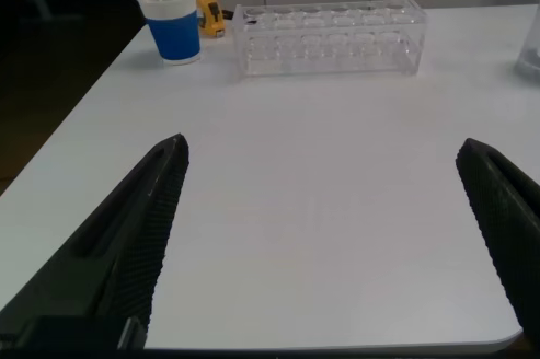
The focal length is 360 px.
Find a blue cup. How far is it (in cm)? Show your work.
Position in the image: (170, 14)
Edges: (150, 27), (197, 23)
Size in the image = √((197 - 150)² + (27 - 23)²) = 47 px
Real size ≈ 6.2 cm
Depth = focal length × real size / size in the image = 360 × 6.2 / 47 = 47.5 cm
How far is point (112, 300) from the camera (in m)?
0.069
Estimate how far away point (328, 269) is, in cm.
25.3
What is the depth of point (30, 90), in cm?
201.9
